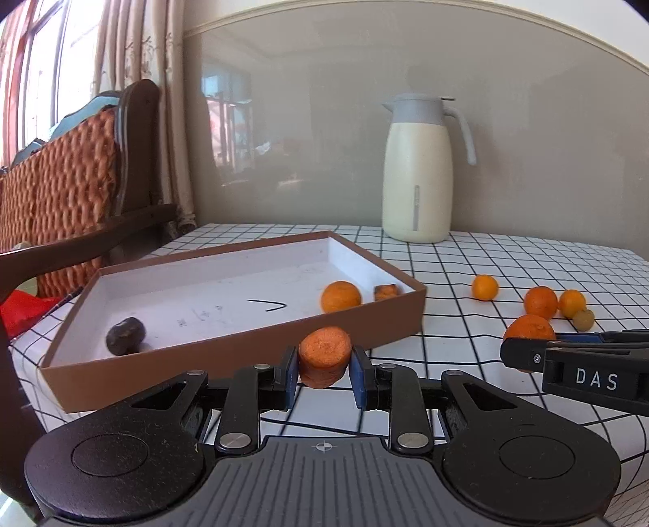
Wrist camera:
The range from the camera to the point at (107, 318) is 29.0 centimeters.
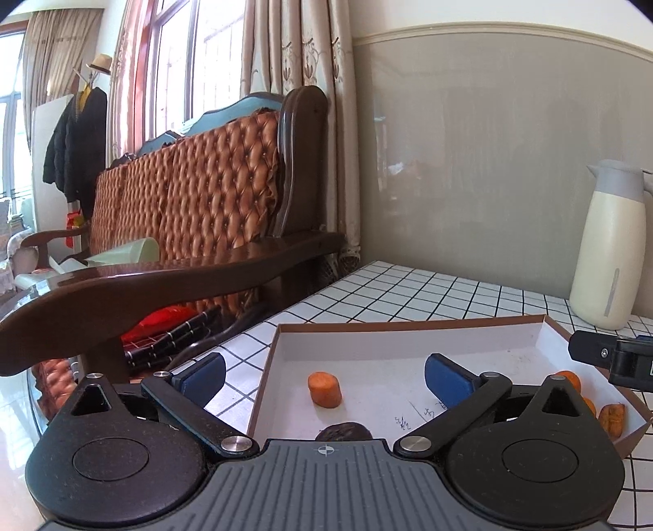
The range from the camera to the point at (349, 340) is 31.4 centimeters.
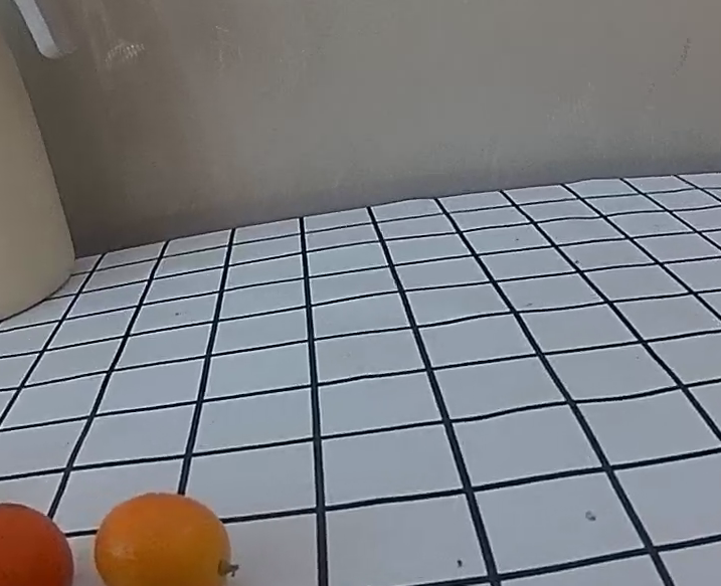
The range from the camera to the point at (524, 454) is 24.2 centimeters.
